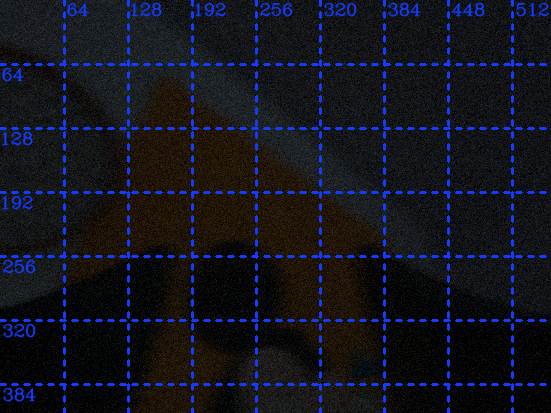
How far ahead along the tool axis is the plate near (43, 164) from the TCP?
Around 0.157 m.
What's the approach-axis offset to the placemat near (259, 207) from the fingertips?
Around 0.245 m.
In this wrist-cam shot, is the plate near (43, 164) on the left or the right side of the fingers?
Left.
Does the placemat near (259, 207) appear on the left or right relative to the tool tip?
Left.
